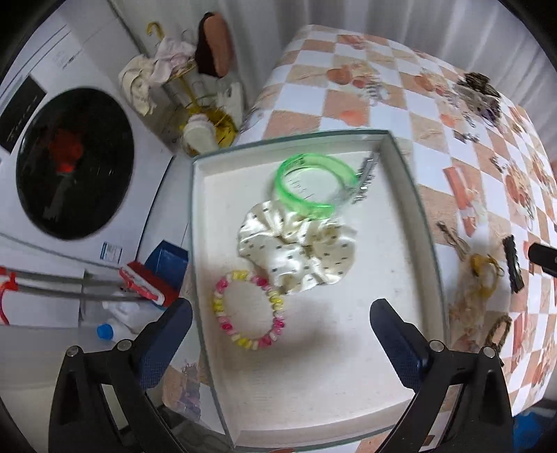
| the surface at (358, 197) to the surface at (162, 121) straight line | 1.240 m |
| distance the surface at (338, 113) to the surface at (341, 180) | 0.107 m |
| relative depth the surface at (341, 180) wrt the surface at (395, 354) | 0.133 m |
| closer one (the surface at (283, 334), the surface at (162, 121)) | the surface at (283, 334) |
